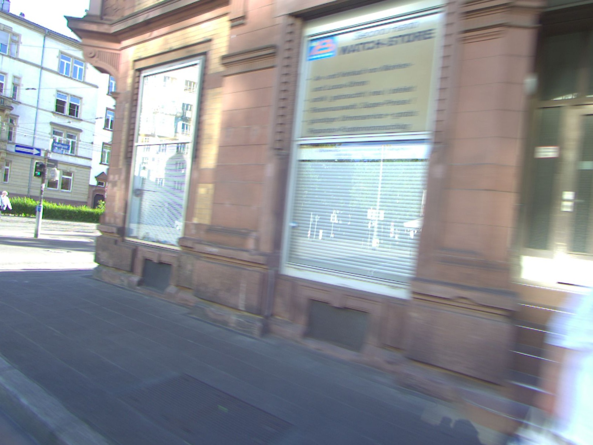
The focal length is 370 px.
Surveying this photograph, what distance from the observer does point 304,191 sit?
185 inches

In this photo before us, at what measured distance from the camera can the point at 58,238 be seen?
16.7m

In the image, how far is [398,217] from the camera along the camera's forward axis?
392 cm

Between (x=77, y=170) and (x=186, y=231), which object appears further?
(x=77, y=170)

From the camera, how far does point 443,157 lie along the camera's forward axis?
339cm

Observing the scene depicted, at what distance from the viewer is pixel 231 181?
16.4ft

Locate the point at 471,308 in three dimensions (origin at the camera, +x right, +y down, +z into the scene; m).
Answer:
(1.54, 0.73, 3.11)

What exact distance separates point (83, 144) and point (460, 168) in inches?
1830

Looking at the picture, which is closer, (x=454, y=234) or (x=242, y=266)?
(x=454, y=234)

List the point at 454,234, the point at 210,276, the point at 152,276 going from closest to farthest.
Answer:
the point at 454,234
the point at 210,276
the point at 152,276

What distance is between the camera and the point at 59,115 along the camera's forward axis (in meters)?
40.3

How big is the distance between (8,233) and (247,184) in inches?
628

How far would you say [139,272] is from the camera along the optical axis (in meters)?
6.61

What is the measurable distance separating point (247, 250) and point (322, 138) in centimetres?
164

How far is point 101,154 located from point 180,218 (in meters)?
42.4

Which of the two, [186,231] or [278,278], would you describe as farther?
[186,231]

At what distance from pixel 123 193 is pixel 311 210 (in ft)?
14.1

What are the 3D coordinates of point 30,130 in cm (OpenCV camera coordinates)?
(-2615, -872, 3774)

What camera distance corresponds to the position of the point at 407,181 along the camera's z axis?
3904 millimetres

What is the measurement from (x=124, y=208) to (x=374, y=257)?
16.8 ft

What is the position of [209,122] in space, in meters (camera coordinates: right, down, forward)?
(-1.34, -1.49, 5.80)

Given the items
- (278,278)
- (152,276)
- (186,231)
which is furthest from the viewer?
(152,276)

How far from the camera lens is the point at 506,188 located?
10.4 ft
